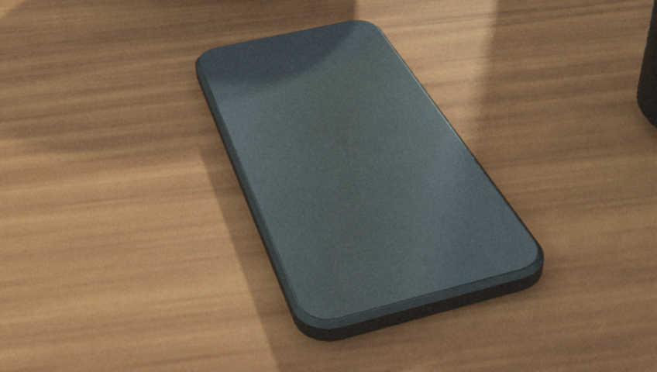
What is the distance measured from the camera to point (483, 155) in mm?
322

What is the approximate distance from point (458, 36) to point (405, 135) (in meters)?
0.081

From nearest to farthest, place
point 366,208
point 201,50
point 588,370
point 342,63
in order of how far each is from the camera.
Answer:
point 588,370 < point 366,208 < point 342,63 < point 201,50

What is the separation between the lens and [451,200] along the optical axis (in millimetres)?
292

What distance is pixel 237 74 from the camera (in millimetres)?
353

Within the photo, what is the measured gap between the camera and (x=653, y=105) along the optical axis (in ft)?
1.043

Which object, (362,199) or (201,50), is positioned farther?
(201,50)

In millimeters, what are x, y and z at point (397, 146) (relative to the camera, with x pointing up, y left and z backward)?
(13, -22, -315)

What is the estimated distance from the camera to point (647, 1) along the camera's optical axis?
39.8 centimetres

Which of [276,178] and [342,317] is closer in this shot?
[342,317]

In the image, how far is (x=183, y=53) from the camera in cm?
38.3

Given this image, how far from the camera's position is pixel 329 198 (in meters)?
0.296

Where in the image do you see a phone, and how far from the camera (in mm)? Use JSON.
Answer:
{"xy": [360, 182], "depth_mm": 301}

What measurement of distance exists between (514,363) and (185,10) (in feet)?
0.746

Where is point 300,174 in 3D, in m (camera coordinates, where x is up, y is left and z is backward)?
(0.004, 0.009, -0.305)

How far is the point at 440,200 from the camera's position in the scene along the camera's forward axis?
0.293 meters

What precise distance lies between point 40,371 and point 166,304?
3.9cm

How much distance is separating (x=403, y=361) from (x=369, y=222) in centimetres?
4.8
